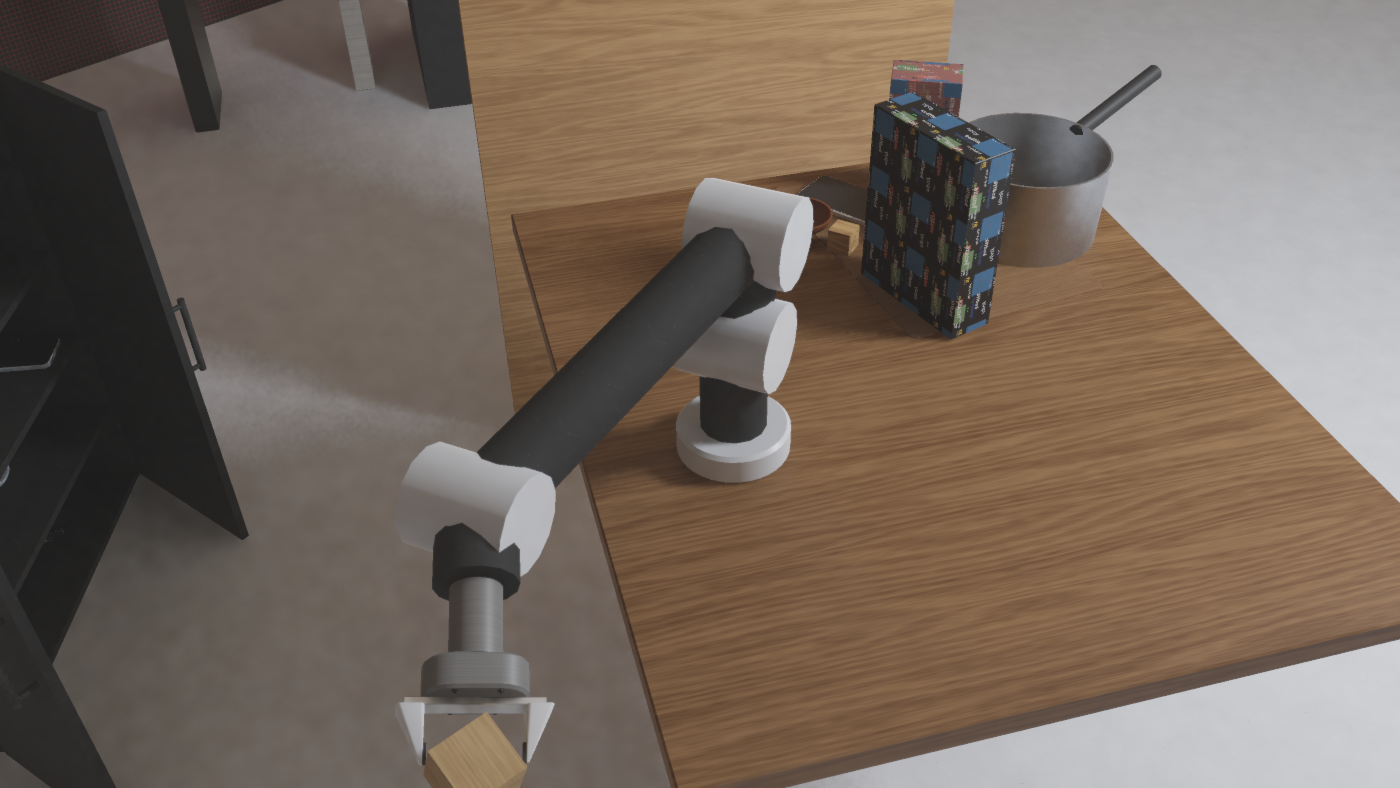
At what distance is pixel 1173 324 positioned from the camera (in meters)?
1.495

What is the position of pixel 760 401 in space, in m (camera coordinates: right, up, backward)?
(0.061, -0.008, -1.268)

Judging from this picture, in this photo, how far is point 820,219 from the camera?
65.96 inches

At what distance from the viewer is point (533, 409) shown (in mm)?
1067

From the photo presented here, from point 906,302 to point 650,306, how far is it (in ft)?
1.637

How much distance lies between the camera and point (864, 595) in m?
1.171

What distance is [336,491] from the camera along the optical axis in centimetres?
225.9

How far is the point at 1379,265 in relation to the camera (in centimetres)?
278.0

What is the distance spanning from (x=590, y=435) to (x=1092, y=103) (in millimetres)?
2726

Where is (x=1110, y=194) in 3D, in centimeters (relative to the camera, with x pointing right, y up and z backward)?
(98.5, 47.9, -303.3)

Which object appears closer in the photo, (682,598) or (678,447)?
(682,598)

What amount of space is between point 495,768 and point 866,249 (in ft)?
2.830

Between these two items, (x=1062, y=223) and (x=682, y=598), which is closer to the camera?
(x=682, y=598)

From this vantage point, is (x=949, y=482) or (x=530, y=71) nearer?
(x=949, y=482)

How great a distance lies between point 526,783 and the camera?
178.6 centimetres

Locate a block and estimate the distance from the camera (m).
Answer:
(843,237), 1.604 m

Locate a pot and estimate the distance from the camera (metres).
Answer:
[1057, 161], 1.689 metres

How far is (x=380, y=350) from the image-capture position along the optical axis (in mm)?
2585

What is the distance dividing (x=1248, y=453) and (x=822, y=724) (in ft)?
1.889
